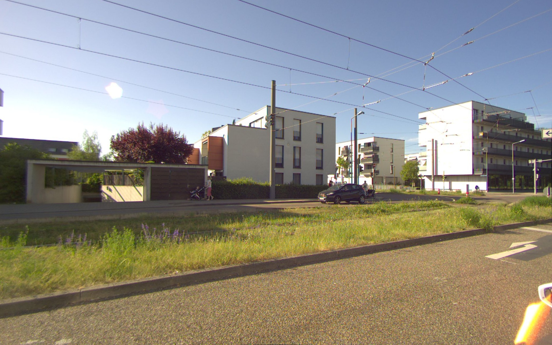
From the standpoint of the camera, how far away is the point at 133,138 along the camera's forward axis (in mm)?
26462

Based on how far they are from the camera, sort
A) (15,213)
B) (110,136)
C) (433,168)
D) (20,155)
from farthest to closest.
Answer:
(433,168) → (110,136) → (20,155) → (15,213)

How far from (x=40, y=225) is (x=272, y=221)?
7.20 metres

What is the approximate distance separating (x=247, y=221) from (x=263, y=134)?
20.0 meters

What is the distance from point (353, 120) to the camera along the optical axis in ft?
111

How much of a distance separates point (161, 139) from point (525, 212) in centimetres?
2679

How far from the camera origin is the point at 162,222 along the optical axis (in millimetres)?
8999

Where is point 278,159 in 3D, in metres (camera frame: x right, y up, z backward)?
(0.03, 1.52, -30.04)

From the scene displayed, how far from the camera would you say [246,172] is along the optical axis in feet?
91.4

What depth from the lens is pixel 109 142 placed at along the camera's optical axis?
3155cm

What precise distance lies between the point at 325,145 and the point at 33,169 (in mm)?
26259

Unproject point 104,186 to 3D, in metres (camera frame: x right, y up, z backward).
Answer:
(-17.65, -1.14, -28.76)

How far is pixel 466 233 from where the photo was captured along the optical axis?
7.48 metres

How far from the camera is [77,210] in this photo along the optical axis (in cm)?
1292

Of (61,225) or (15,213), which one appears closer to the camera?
(61,225)

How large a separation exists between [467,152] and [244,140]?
4647 cm

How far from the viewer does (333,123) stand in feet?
112

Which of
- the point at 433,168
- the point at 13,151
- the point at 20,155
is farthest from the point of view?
the point at 433,168

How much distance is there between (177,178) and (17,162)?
31.6 ft

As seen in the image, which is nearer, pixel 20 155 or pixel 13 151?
pixel 13 151

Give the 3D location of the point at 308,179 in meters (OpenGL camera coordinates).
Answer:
(3.49, -0.58, -31.97)

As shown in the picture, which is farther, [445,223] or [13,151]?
[13,151]

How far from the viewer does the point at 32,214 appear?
1114cm
